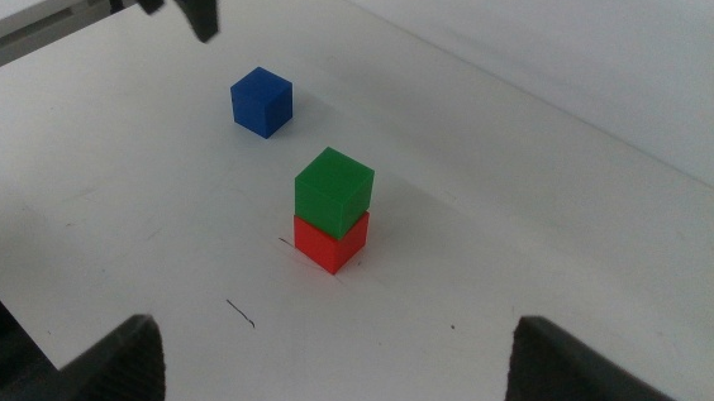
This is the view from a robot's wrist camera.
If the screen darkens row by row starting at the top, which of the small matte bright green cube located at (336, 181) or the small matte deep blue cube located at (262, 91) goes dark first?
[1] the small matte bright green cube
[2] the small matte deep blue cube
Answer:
[2]
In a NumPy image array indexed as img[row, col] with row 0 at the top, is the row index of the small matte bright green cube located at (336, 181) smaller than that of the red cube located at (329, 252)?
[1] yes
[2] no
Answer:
[1]
